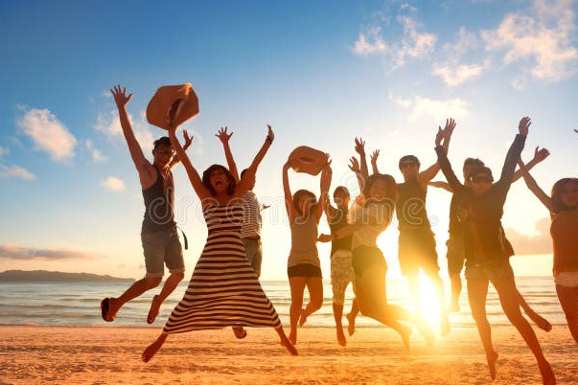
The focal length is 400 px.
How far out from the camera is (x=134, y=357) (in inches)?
289

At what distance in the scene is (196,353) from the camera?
7.64 m

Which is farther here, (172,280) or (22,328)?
(22,328)

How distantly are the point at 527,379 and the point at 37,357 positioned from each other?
26.4 ft

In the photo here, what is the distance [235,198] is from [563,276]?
4.04 m

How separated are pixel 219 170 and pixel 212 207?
45 centimetres

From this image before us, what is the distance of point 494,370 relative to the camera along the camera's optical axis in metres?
4.99

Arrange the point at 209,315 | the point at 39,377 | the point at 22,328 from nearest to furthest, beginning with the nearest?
the point at 209,315
the point at 39,377
the point at 22,328

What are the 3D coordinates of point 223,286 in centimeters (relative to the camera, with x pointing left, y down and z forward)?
(75, 109, 461)

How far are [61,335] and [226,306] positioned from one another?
841 centimetres

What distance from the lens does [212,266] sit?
15.2 feet

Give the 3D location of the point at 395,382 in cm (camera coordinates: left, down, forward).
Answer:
(-141, 252, 523)

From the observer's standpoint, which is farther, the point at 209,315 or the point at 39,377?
the point at 39,377

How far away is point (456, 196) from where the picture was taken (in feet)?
16.8

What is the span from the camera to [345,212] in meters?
6.99

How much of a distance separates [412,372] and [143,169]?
16.2ft

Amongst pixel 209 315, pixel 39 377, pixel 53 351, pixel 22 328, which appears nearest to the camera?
pixel 209 315

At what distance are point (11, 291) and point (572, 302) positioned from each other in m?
50.3

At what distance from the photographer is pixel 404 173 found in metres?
7.07

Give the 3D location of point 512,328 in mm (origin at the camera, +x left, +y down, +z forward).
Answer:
(-6701, 4074, 11844)

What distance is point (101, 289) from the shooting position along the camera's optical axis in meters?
55.1

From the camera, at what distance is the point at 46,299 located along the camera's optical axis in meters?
29.1

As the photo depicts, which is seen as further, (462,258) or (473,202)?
(462,258)
